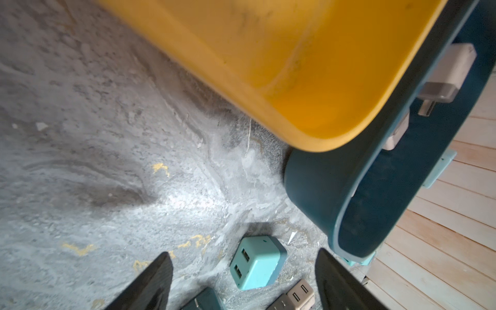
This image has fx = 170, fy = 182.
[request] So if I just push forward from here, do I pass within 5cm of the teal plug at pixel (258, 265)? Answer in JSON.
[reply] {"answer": false}
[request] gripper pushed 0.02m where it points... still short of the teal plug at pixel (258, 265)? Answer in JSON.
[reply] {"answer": true}
